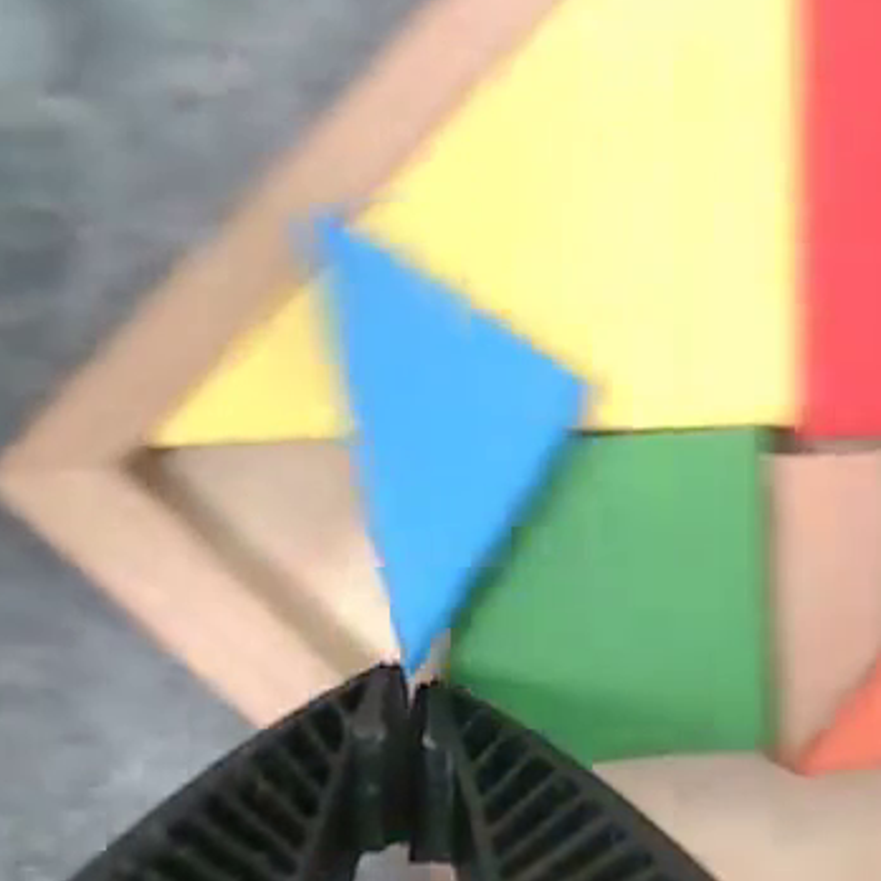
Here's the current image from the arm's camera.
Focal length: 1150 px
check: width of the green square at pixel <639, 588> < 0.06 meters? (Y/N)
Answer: Y
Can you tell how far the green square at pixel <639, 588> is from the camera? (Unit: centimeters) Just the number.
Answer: 12.8
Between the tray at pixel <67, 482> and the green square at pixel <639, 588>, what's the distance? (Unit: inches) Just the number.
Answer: 2.5
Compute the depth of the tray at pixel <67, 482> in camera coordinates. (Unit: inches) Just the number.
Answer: 4.9
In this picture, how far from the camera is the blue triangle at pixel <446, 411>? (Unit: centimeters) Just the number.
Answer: 12.4
